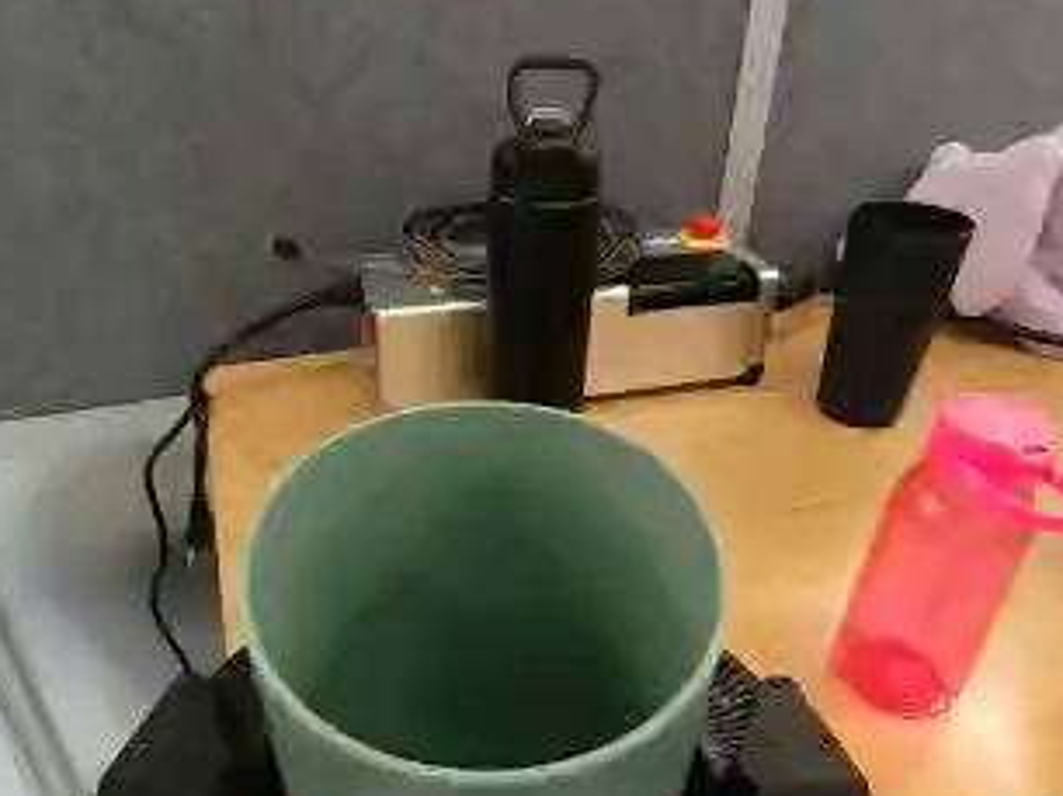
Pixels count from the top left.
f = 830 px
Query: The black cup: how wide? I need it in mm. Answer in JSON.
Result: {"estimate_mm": 80}
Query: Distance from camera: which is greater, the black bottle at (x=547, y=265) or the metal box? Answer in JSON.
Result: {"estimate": "metal box"}
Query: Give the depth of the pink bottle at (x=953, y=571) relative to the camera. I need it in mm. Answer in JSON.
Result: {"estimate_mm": 394}
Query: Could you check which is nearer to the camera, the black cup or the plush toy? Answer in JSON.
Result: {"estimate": "black cup"}
